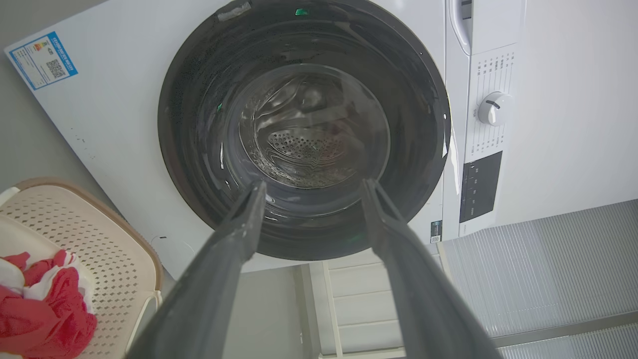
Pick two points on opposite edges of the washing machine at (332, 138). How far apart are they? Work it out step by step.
Real size ≈ 86.9 cm
Opposite edges: (66, 138), (507, 138)
Apparent size = 507 - 66 = 441 px
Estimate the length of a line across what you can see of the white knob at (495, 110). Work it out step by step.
Real size ≈ 5.7 cm
Opposite edges: (491, 125), (501, 92)
Apparent size = √((501 - 491)² + (125 - 92)²) = 34 px
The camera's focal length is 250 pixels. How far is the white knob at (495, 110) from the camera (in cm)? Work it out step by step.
Distance = focal length × real size / apparent size = 250 × 5.7 / 34 = 41.9 cm
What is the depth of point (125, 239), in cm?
43.3
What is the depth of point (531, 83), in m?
0.433
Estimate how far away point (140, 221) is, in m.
0.548
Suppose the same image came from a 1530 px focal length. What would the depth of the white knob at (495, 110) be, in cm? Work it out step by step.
Distance = focal length × real size / apparent size = 1530 × 5.7 / 34 = 256.5 cm
